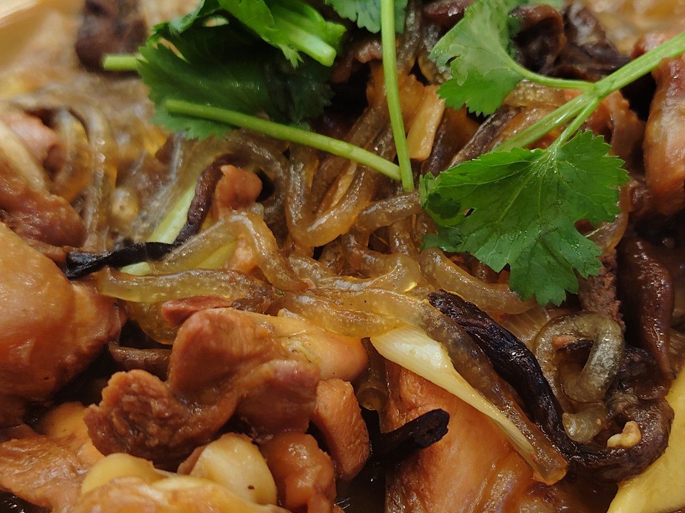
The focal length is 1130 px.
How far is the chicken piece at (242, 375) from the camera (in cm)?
17.6
